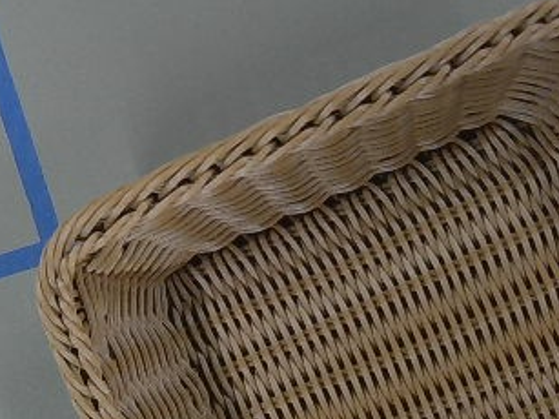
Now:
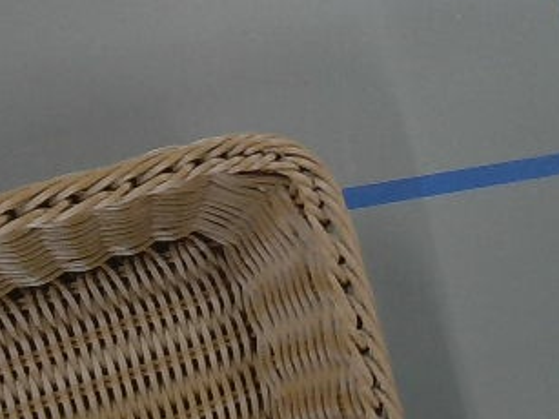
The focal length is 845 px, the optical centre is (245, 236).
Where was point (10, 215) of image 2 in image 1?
[336, 116]
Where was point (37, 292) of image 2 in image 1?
[351, 197]
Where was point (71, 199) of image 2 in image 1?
[392, 91]
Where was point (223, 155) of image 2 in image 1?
[542, 20]
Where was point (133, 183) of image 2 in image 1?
[452, 64]
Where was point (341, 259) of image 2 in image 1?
out of view
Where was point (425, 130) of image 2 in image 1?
out of view
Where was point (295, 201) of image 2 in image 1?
out of view
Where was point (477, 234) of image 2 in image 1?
out of view
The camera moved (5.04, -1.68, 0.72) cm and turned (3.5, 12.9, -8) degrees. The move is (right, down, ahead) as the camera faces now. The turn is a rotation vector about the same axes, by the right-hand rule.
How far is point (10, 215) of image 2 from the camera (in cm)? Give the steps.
In image 1: (336, 116)
Lens distortion: small
Without the rotation = (336, 116) rotated by (-3.5, -12.9, 8) degrees = (158, 169)
Parallax in x = 158 - 10 = 148 px
Pixels from centre = 158 - 245 = -87 px
Depth = (focal length × move right - pixels from centre × move ahead) / parallax = (845 × 5.04 - (-87) × 0.72) / 148 = (4258.8 - (-62.64)) / 148 = 4321.44 / 148 = 29.2 cm
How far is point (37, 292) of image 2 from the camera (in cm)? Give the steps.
In image 1: (351, 197)
Lens distortion: small
Without the rotation = (351, 197) rotated by (-3.5, -12.9, 8) degrees = (161, 251)
Parallax in x = 161 - 37 = 124 px
Pixels from centre = 161 - 245 = -84 px
Depth = (focal length × move right - pixels from centre × move ahead) / parallax = (845 × 5.04 - (-84) × 0.72) / 124 = (4258.8 - (-60.48)) / 124 = 4319.28 / 124 = 34.8 cm
